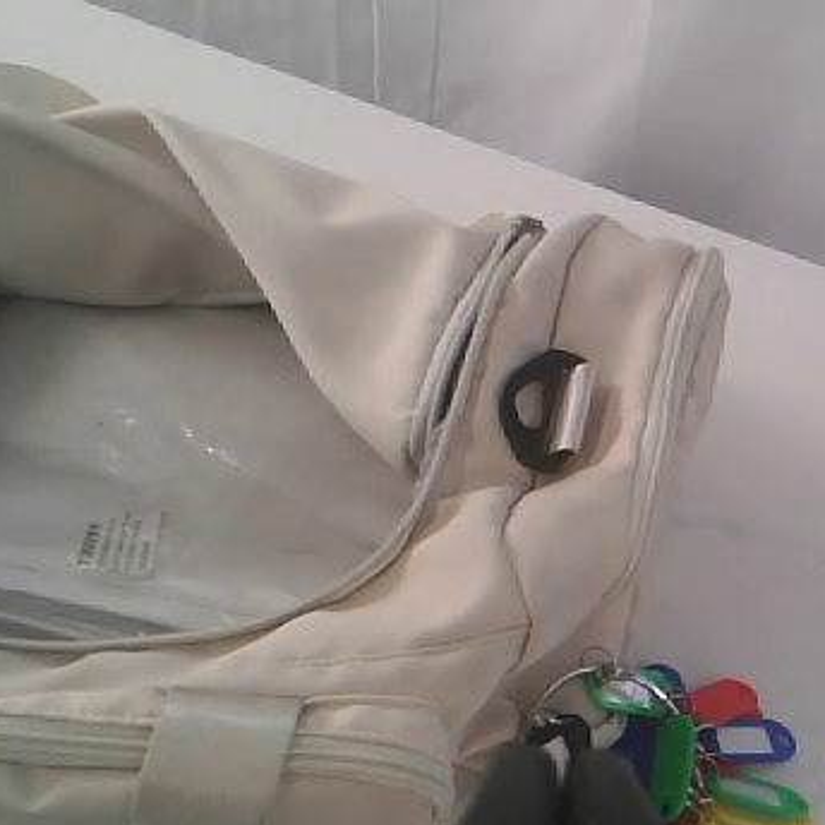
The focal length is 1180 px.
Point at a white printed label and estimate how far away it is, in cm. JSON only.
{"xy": [118, 545], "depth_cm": 46.6}
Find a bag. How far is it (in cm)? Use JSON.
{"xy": [236, 478], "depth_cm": 50.5}
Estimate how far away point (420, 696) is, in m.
0.368
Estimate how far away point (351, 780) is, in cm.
35.6
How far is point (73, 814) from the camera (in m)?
0.365
